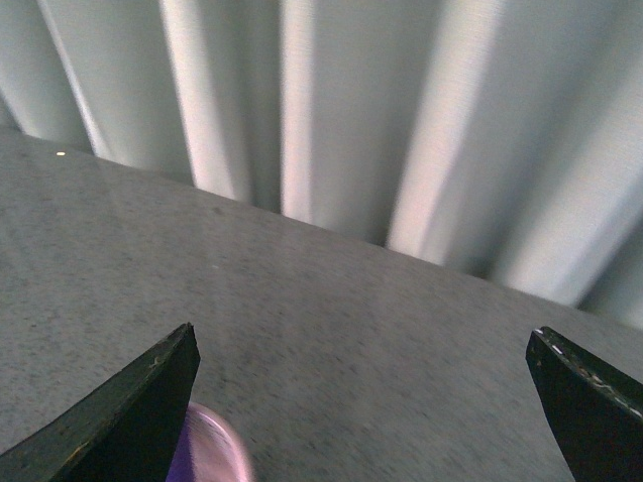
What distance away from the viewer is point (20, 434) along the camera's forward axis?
258 mm

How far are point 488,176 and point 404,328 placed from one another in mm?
152

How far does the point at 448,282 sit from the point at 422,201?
86 millimetres

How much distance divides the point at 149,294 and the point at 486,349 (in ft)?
0.965

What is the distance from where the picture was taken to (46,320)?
0.324m

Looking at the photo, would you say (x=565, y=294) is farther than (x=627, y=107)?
Yes

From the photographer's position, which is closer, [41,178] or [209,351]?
[209,351]

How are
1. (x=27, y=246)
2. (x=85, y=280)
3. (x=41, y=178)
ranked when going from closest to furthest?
(x=85, y=280)
(x=27, y=246)
(x=41, y=178)

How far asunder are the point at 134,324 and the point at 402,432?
8.90 inches

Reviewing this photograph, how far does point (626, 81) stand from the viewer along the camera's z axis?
275 millimetres

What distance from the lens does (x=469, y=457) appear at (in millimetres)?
267

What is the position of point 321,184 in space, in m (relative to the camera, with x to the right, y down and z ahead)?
(0.000, -0.058, 0.407)

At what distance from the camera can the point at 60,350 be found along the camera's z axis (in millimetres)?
305

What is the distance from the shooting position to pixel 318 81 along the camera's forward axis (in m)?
0.328

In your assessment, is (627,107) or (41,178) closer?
(627,107)

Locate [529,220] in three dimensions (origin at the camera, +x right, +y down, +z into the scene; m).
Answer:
(0.195, -0.019, 0.375)

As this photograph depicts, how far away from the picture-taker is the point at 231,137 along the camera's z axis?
418mm

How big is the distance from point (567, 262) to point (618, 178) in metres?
0.089

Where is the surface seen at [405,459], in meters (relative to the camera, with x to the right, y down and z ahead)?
(0.056, 0.146, 0.264)

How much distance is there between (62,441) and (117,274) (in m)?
0.338

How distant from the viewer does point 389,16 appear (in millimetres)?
310

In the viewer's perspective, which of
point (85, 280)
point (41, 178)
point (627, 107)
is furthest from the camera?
point (41, 178)

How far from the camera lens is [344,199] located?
1.409ft
